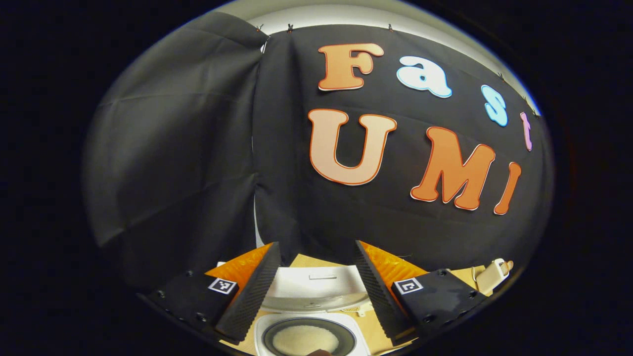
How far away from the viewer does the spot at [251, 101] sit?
60.6 centimetres
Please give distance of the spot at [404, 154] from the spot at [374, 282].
50.9 centimetres
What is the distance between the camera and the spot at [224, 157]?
55.0 centimetres
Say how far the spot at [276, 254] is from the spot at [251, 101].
73.8 centimetres
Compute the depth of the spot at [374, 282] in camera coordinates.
7.9 centimetres
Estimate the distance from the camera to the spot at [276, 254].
13.1 centimetres
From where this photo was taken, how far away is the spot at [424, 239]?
50.7 centimetres
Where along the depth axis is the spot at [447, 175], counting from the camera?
42.4 centimetres
